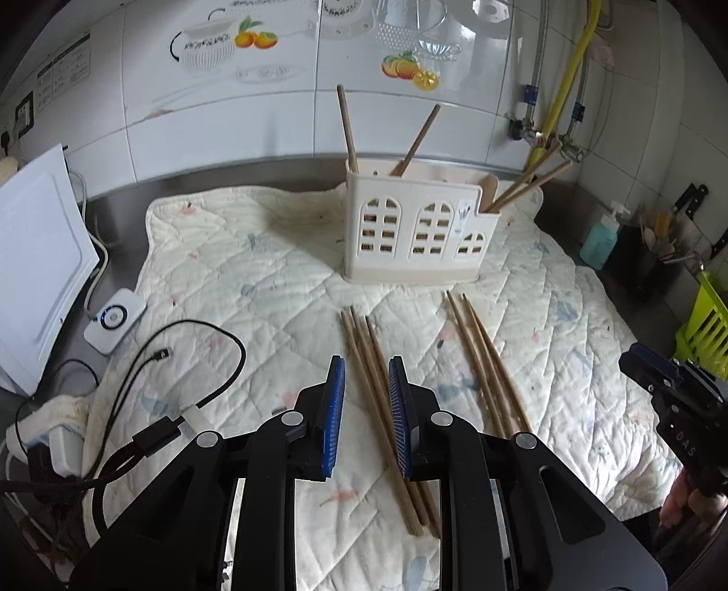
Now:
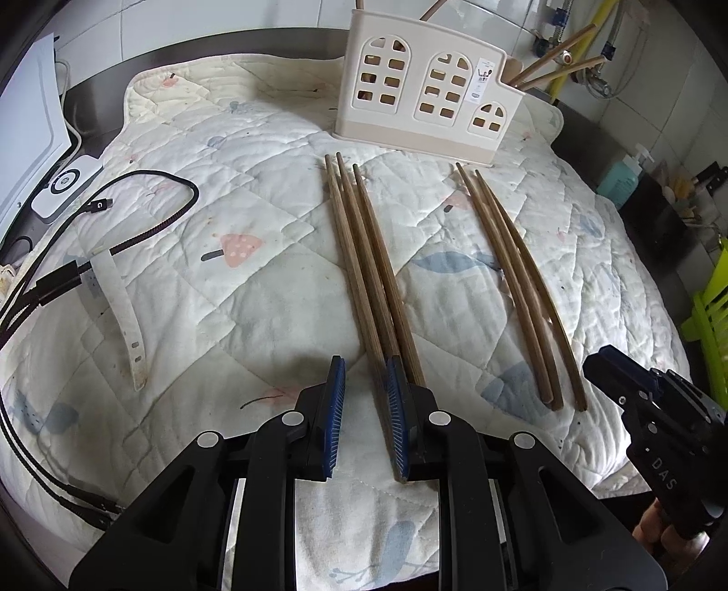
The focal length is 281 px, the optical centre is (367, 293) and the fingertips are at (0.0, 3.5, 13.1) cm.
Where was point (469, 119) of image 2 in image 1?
[455, 250]
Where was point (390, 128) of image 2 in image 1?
[390, 269]
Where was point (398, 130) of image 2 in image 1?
[397, 270]
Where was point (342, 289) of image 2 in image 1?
[370, 428]
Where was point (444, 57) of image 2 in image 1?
[429, 207]
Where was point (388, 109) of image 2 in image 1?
[387, 256]
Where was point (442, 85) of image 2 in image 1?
[429, 230]
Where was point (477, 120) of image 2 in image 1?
[461, 249]
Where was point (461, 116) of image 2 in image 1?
[447, 250]
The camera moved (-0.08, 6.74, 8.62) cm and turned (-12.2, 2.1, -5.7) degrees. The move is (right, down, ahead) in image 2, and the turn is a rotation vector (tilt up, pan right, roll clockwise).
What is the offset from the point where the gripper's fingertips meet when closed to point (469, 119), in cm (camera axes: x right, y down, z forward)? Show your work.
Match in image 1: (455, 250)
Lens distortion: too large to triangulate
Estimated depth ≈ 23.6 cm
Right of the camera ≈ 10.7 cm
Down from the camera ≈ -18.1 cm
Offset = (right, down, depth) - fingertips = (10.7, -18.1, 23.6) - (0.0, 3.5, 13.1) = (10.7, -21.6, 10.5) cm
Between the fingers? no
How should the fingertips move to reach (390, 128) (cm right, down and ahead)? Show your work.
Match in image 1: (390, 269)
Lens distortion: too large to triangulate
Estimated depth ≈ 24.7 cm
Right of the camera ≈ 2.3 cm
Down from the camera ≈ -16.7 cm
Offset = (right, down, depth) - fingertips = (2.3, -16.7, 24.7) - (0.0, 3.5, 13.1) = (2.3, -20.2, 11.6) cm
Between the fingers? no
